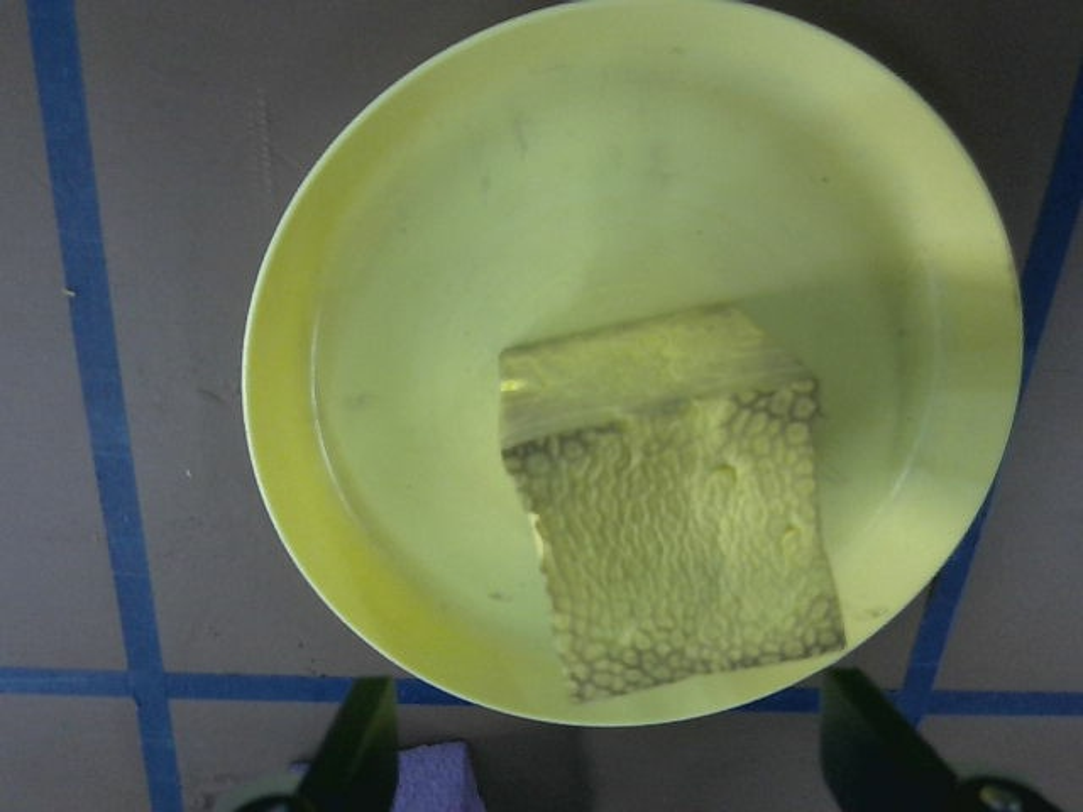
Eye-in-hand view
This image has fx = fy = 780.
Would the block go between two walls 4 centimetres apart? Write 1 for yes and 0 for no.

0

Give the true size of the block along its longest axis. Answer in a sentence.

The object referred to as the block is roughly 8.3 centimetres long.

